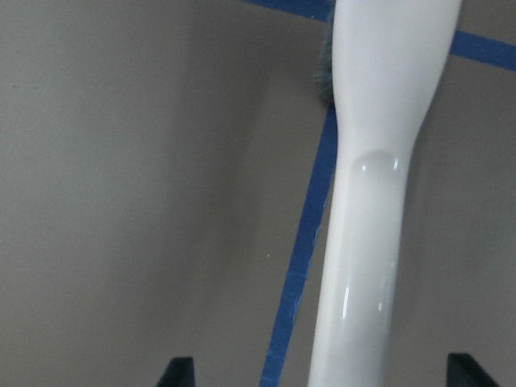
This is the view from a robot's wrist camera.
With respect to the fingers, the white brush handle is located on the right.
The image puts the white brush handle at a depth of 5 inches.
